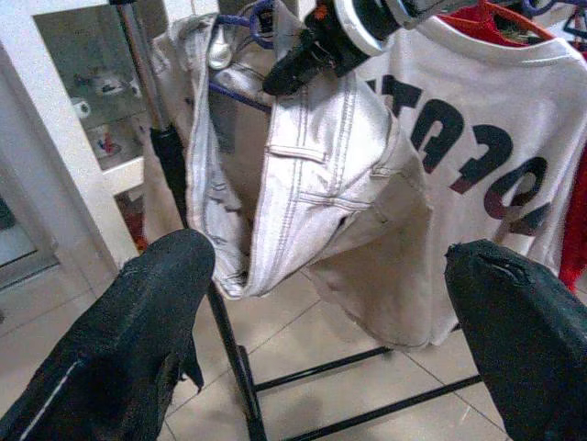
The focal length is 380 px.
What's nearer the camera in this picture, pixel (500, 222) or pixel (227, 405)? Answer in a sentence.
Comparing how far pixel (500, 222) and pixel (227, 405) are from the camera, the nearer is pixel (500, 222).
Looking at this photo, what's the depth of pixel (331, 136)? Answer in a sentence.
The camera sees pixel (331, 136) at a depth of 0.339 metres.
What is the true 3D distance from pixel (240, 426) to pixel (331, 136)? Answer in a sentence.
The Euclidean distance from pixel (240, 426) to pixel (331, 136) measures 0.730 metres.
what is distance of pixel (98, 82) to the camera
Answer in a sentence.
The depth of pixel (98, 82) is 0.824 metres.
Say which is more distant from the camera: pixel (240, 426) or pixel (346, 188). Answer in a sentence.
Of pixel (240, 426) and pixel (346, 188), the more remote from the camera is pixel (240, 426).
